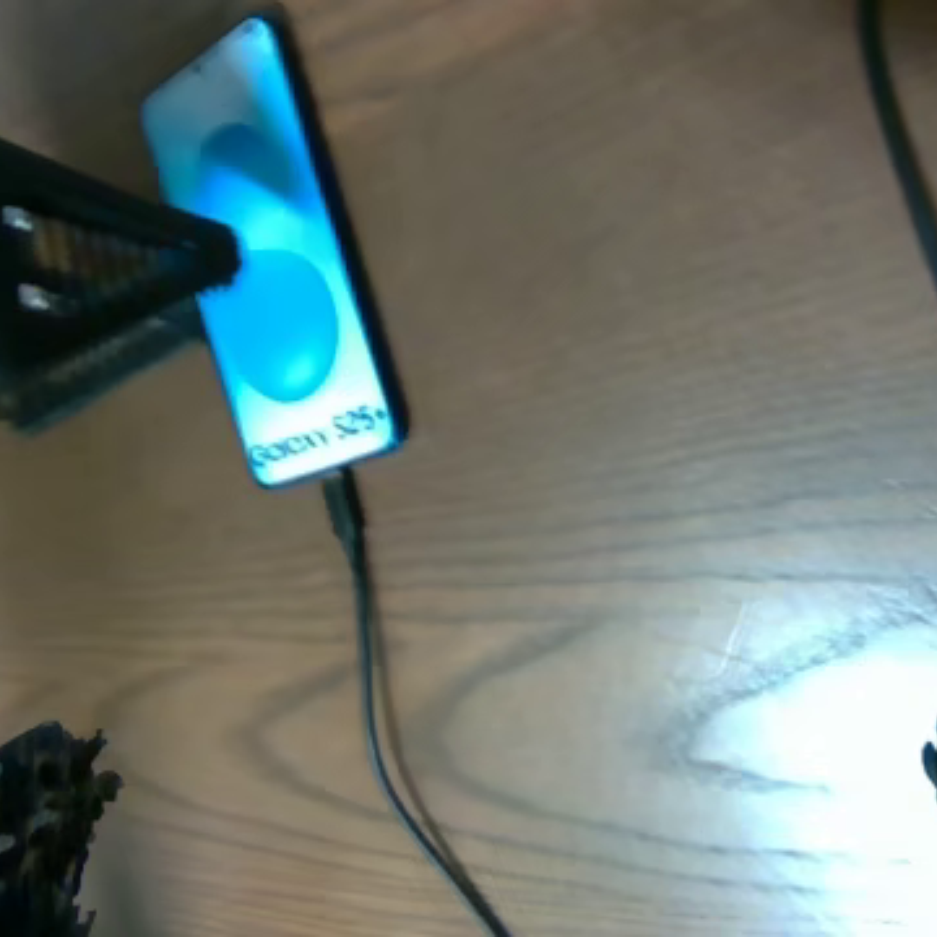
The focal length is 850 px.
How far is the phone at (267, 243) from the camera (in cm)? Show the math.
Real size: about 15.5 cm
Edge pixels: (209, 51), (335, 467)
Size in pixels = sqrt((335 - 209)^2 + (467 - 51)^2) = 435 px
Depth = focal length * real size / size in pixels = 850 * 15.5 / 435 = 30.3 cm
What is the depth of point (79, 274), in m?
0.25
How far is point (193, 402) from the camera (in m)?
0.35
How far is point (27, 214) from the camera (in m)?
0.23
